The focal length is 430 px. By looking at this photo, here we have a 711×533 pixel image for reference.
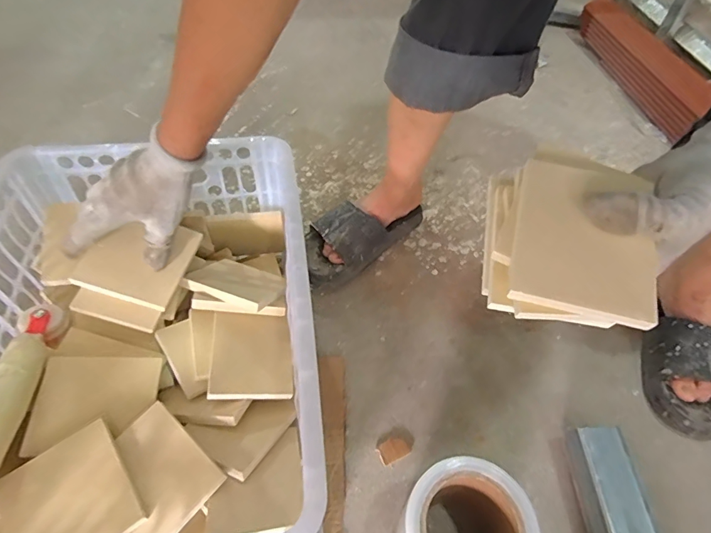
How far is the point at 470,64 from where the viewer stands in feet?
1.473

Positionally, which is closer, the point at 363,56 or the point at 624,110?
the point at 624,110

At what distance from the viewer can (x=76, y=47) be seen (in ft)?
3.709

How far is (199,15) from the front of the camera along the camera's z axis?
321 mm

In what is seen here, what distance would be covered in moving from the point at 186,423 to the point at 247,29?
356 millimetres

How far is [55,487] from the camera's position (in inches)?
14.47

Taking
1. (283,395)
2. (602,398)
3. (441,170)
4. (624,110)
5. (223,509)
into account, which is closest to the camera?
(223,509)

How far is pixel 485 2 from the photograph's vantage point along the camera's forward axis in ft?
1.266

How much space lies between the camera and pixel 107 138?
0.904 metres

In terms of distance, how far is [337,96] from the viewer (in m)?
1.001

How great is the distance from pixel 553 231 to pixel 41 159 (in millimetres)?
544

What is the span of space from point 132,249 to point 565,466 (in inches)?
21.05

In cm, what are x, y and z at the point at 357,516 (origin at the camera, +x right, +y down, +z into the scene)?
(0.3, 26.0, 46.0)

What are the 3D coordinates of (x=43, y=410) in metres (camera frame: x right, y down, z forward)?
(-0.279, 0.129, 0.407)

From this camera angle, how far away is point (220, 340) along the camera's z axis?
0.450 m

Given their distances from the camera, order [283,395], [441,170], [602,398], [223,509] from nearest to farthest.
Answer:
[223,509], [283,395], [602,398], [441,170]

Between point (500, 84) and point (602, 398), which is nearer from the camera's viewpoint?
point (500, 84)

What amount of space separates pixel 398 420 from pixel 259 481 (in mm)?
188

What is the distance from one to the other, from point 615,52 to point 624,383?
109.8cm

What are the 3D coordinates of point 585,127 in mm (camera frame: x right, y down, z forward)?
(549, -331, 978)

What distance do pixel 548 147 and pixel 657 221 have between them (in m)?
0.755

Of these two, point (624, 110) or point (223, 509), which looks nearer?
point (223, 509)

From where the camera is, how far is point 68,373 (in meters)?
0.421
